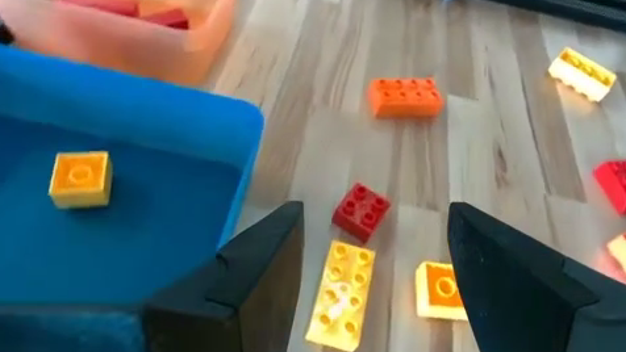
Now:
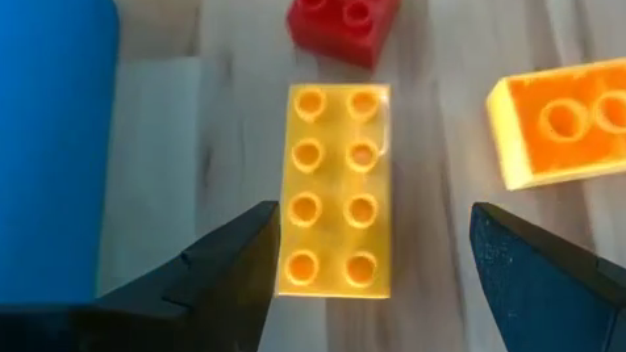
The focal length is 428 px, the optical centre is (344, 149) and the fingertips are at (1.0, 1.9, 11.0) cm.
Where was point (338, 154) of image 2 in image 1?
[349, 275]
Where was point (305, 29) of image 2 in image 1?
[344, 218]
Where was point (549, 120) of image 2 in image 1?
[439, 285]
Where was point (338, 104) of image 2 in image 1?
[353, 254]
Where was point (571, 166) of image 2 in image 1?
[445, 307]
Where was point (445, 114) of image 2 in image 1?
[395, 273]
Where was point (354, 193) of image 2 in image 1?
[352, 294]
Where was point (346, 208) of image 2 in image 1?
[348, 299]
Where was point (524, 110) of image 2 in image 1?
[430, 278]
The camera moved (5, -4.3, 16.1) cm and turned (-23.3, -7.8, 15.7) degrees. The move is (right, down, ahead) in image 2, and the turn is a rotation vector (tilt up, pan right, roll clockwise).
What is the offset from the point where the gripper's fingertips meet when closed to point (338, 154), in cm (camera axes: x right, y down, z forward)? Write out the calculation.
In image 1: (349, 275)
Lens distortion: small
Corrected for the turn = (349, 275) rotated by (23.3, 7.8, -15.7) degrees = (416, 86)
Disparity in x = 416 - 338 = 78 px
Pixels from centre = 416 - 344 = 72 px
Depth = (focal length * move right - pixels from centre * move ahead) / disparity = (428 * 5 - 72 * 16.1) / 78 = (2140 - 1159.2) / 78 = 980.8 / 78 = 12.6 cm
Right of the camera = (x - centre x) * depth / focal length = (338 - 344) * 12.6 / 428 = -0.2 cm
Down from the camera = (y - centre y) * depth / focal length = (154 - 149) * 12.6 / 428 = 0.1 cm
From the fingertips = (right, down, depth) - fingertips = (-0.2, 0.1, 12.6) - (1.0, 1.9, 11.0) = (-1.2, -1.8, 1.6) cm
Between the fingers? no
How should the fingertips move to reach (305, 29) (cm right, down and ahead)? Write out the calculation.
In image 1: (344, 218)
Lens distortion: small
Corrected for the turn = (344, 218) rotated by (23.3, 7.8, -15.7) degrees = (398, 32)
Disparity in x = 398 - 305 = 93 px
Pixels from centre = 398 - 344 = 54 px
Depth = (focal length * move right - pixels from centre * move ahead) / disparity = (428 * 5 - 54 * 16.1) / 93 = (2140 - 869.4) / 93 = 1270.6 / 93 = 13.7 cm
Right of the camera = (x - centre x) * depth / focal length = (305 - 344) * 13.7 / 428 = -1.2 cm
Down from the camera = (y - centre y) * depth / focal length = (29 - 149) * 13.7 / 428 = -3.8 cm
From the fingertips = (right, down, depth) - fingertips = (-1.2, -3.8, 13.7) - (1.0, 1.9, 11.0) = (-2.2, -5.7, 2.7) cm
Between the fingers? no
